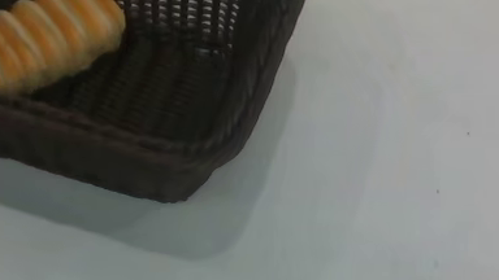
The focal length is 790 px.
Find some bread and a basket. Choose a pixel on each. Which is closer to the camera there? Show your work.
Bread: pixel (21, 38), depth ~ 50.3 cm
Basket: pixel (146, 161), depth ~ 42.2 cm
Depths: 42.2 < 50.3
Answer: basket
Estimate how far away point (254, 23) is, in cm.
53.6
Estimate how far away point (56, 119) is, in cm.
42.7
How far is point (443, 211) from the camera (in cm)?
51.6
